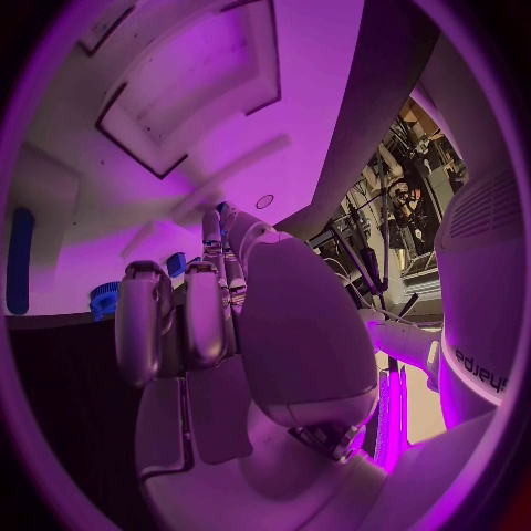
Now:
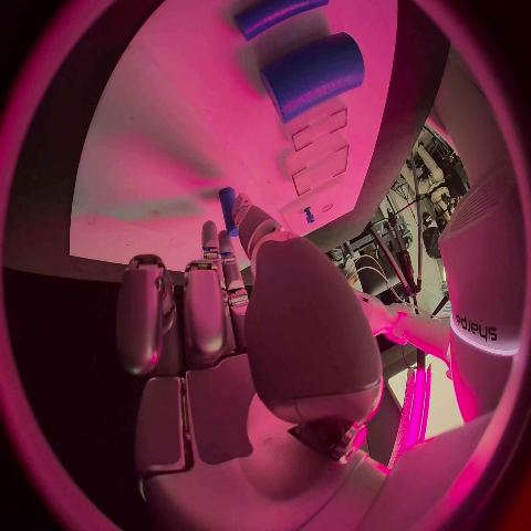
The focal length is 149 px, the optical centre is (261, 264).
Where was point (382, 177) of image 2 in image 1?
[352, 156]
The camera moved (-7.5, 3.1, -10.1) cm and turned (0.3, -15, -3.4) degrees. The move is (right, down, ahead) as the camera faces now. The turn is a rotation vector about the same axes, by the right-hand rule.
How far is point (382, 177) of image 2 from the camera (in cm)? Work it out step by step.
In image 1: (352, 156)
Lens distortion: too large to triangulate
Estimated depth ≈ 23.4 cm
